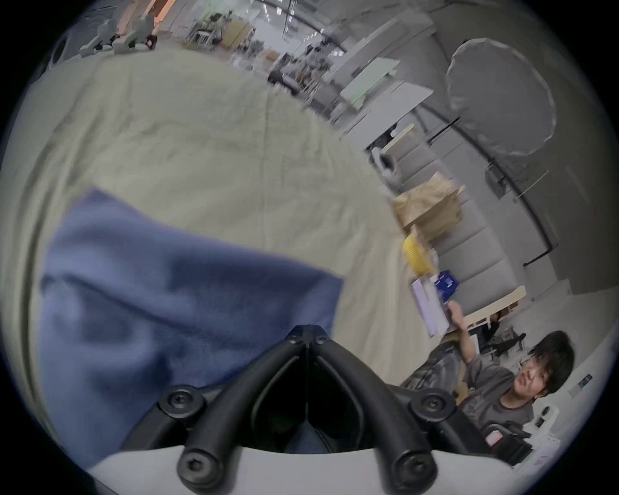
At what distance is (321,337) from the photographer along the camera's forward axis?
9.0 cm

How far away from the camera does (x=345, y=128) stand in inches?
126.54

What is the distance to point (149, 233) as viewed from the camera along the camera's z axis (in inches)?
4.14

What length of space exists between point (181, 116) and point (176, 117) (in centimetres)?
1.1

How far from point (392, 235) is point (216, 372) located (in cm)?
52.6

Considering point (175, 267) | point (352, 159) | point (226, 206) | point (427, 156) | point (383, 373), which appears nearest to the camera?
point (175, 267)

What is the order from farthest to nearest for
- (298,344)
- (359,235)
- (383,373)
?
(359,235)
(383,373)
(298,344)

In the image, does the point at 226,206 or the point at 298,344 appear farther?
the point at 226,206

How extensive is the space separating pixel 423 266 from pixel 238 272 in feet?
1.741

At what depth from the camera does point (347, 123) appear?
10.543 feet

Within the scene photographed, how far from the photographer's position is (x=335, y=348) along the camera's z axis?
0.078m

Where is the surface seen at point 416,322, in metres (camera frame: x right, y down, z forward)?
(0.244, 0.169, 0.351)

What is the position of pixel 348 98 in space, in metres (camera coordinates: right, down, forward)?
(0.816, -3.130, 2.929)

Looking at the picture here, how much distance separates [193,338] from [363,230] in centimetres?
34.9

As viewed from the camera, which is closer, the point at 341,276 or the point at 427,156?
the point at 341,276

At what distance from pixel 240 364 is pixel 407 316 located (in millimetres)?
340

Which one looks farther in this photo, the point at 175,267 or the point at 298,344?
the point at 175,267

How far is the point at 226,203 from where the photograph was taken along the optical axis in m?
0.175

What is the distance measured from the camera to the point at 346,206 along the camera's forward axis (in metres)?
0.375

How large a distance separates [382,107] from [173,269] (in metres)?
3.669

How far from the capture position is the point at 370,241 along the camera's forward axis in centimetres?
37.2

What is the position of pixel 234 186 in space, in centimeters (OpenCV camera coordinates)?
(-8.6, -7.1, 19.3)

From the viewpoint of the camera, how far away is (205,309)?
0.114 meters
